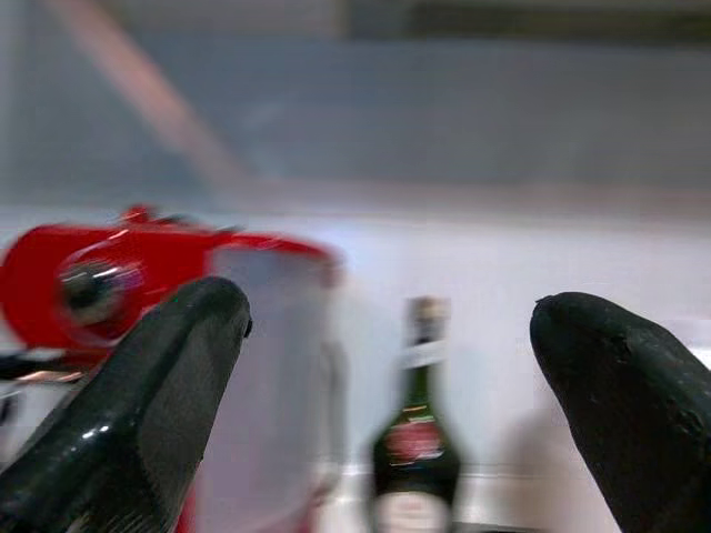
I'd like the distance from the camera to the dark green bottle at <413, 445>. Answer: In this image, the depth of the dark green bottle at <413, 445> is roughly 40.5 cm.
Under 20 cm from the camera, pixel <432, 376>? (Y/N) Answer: N.
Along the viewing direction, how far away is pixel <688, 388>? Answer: Seen from the camera, pixel <688, 388> lies at a depth of 6.1 cm.
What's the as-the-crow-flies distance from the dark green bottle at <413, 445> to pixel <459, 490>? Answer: The actual distance between the dark green bottle at <413, 445> and pixel <459, 490> is close to 5.8 cm.
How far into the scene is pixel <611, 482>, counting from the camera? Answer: The distance between the lens and pixel <611, 482> is 7.5 cm.
